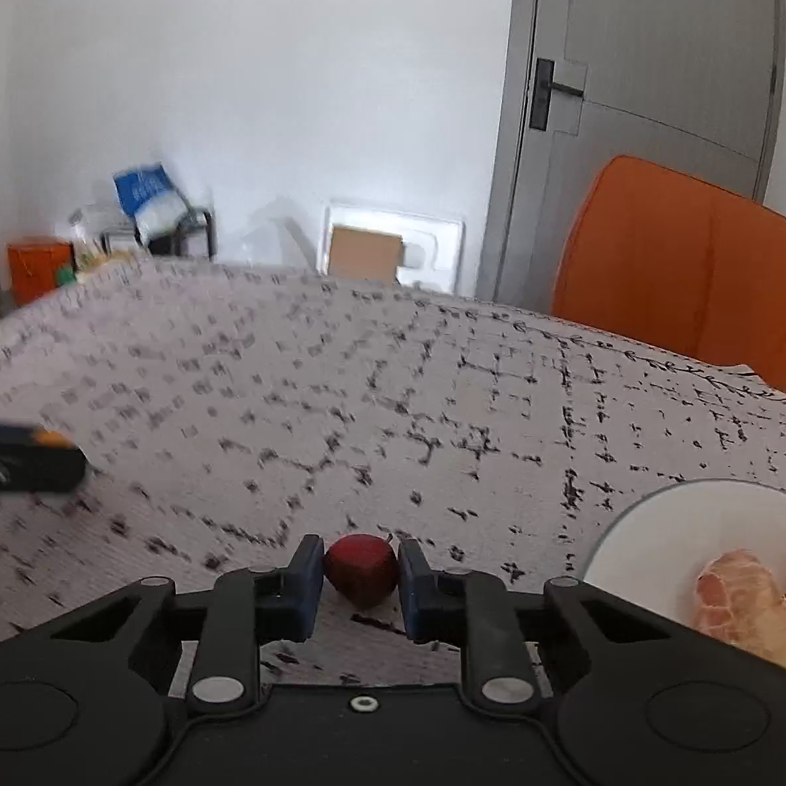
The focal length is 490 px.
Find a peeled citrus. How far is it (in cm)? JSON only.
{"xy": [747, 612], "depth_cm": 12.5}
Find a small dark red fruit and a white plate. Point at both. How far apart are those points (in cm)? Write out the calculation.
Small dark red fruit: pixel (362, 571), depth ≈ 15.1 cm
White plate: pixel (681, 523), depth ≈ 15.8 cm
Difference in the image plane ≈ 12.2 cm
Depth difference = 15.8 - 15.1 = 0.7 cm
Distance = √(difference in the image plane² + depth difference²) = √(12.2² + 0.7²) = 12.2 cm
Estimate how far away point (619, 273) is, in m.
0.506
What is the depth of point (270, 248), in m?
1.499
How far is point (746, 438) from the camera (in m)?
0.253
